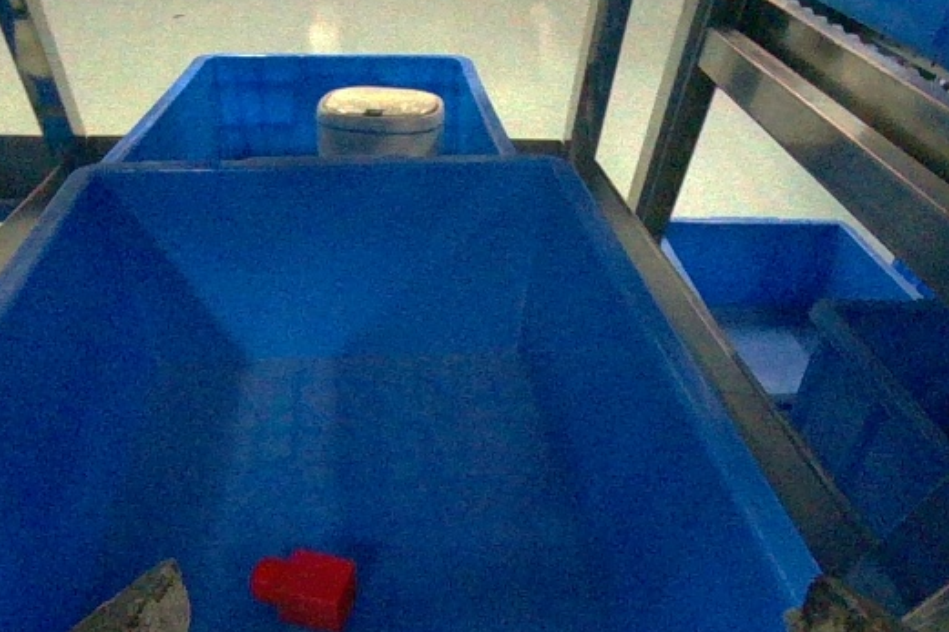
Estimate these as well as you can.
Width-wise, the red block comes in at 4 cm.
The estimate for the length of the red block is 6 cm.
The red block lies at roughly 41 cm from the camera.
